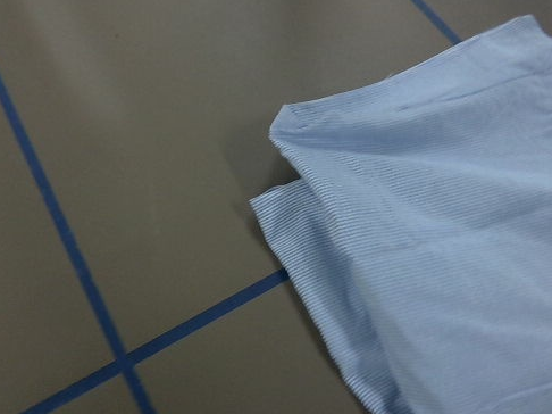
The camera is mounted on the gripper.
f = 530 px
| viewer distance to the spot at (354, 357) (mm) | 384 |
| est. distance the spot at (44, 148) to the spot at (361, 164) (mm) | 273 |
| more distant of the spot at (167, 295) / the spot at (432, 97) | spot at (432, 97) |
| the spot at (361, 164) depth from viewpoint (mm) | 449 |
